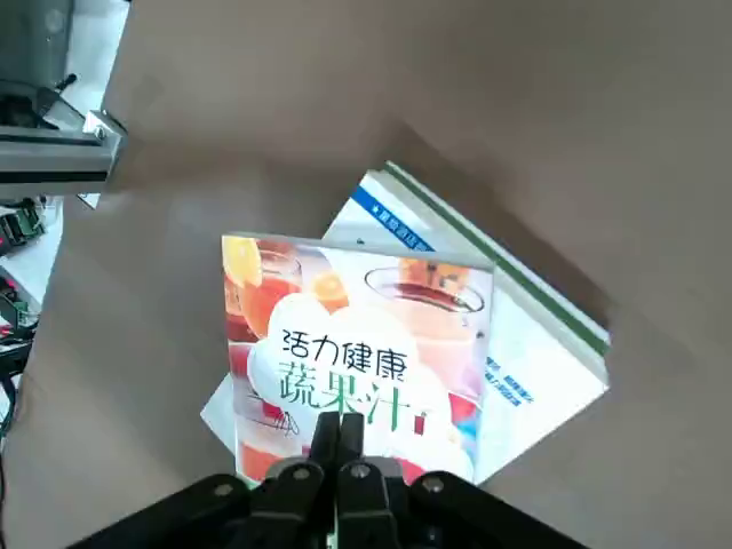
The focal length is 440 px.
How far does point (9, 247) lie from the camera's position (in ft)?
1.508

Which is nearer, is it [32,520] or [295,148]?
[295,148]

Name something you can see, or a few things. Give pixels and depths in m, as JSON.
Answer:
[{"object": "white book", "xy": [539, 356], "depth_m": 0.224}]

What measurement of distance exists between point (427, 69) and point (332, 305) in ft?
0.506

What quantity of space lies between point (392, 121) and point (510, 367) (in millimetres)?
165

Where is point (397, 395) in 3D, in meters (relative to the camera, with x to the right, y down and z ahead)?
(0.016, 0.064, 0.239)

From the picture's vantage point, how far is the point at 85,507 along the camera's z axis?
514 millimetres

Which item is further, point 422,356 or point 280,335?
point 280,335

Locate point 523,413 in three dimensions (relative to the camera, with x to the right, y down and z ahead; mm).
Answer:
(82, 72, 233)

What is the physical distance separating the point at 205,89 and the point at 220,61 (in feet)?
0.079

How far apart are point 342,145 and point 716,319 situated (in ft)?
0.789

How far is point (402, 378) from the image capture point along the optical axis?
235mm

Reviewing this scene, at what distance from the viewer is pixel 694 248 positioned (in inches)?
9.19

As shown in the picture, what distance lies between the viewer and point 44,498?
54.3cm

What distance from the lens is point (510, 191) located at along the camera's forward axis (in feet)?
0.862

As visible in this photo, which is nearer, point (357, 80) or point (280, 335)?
point (280, 335)

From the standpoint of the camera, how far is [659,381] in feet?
0.832

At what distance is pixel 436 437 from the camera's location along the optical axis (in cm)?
24.1
